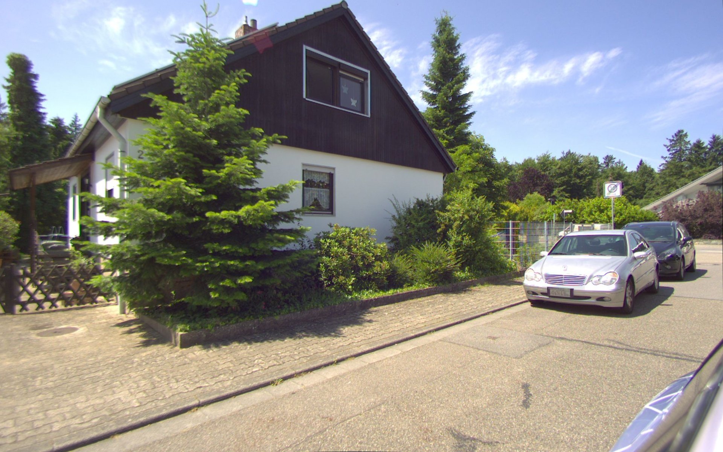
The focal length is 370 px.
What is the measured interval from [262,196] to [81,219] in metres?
2.54

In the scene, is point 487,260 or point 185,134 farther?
point 487,260

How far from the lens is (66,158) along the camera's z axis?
9557mm

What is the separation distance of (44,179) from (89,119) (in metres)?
5.92

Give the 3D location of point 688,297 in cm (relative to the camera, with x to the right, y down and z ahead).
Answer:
(684, 149, 771)

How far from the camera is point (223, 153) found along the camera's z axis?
237 inches

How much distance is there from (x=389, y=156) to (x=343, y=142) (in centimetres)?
184

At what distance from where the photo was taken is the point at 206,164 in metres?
5.80

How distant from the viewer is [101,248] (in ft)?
15.8

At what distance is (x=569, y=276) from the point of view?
666cm

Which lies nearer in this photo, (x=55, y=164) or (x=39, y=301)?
(x=39, y=301)

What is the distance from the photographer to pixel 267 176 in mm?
8734

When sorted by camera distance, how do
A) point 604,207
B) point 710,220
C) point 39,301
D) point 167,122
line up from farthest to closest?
point 604,207, point 710,220, point 39,301, point 167,122

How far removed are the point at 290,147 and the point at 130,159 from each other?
4.08 metres

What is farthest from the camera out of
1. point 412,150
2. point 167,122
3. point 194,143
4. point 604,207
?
point 604,207

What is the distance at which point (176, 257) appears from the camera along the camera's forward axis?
4871 millimetres

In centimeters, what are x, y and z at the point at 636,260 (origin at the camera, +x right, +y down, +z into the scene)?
(520, 69, 695)

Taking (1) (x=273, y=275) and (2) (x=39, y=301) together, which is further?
(2) (x=39, y=301)

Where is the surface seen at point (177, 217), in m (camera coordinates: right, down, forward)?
(-2.49, -0.05, 5.17)

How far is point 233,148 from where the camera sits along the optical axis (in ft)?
19.8

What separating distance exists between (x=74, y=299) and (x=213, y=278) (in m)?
4.73

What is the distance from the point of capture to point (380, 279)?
25.7 feet

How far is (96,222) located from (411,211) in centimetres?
722
